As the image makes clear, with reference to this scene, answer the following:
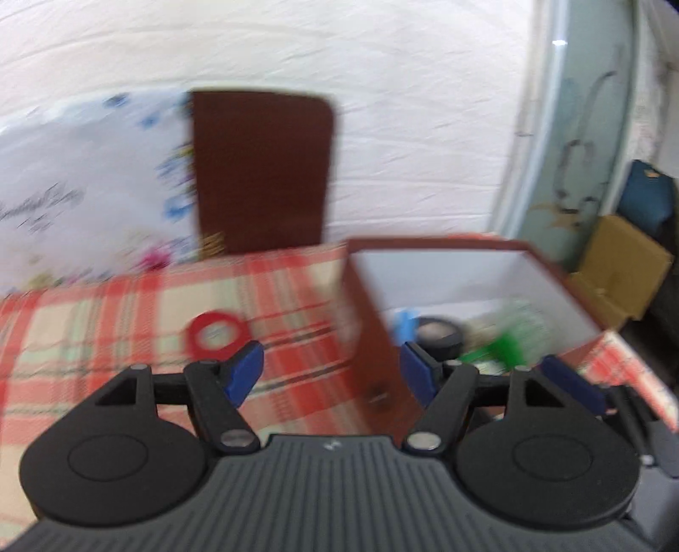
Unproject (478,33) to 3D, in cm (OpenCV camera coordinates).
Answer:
(27.1, -43.5, 40.3)

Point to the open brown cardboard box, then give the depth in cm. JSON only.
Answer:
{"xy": [475, 272], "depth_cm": 36.8}

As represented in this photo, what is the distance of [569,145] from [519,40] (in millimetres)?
394

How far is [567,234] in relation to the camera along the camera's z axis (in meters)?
0.901

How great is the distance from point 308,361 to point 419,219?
39.3 cm

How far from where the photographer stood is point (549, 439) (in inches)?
1.99

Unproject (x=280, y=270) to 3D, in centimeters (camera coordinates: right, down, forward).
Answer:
(-6.2, -0.4, 40.2)

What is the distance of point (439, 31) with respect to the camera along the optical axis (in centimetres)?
38.7

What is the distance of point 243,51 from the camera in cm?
30.8

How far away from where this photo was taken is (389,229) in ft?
1.853

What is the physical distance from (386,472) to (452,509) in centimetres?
1.5

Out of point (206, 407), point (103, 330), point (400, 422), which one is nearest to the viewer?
point (206, 407)

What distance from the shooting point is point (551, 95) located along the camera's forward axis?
48.4cm

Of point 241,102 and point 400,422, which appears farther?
point 241,102

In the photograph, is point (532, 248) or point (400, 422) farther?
point (532, 248)

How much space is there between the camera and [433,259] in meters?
0.338

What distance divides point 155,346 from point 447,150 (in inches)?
21.56

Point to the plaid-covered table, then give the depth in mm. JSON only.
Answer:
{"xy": [85, 323], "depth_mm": 276}

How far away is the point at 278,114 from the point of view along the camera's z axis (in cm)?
35.9
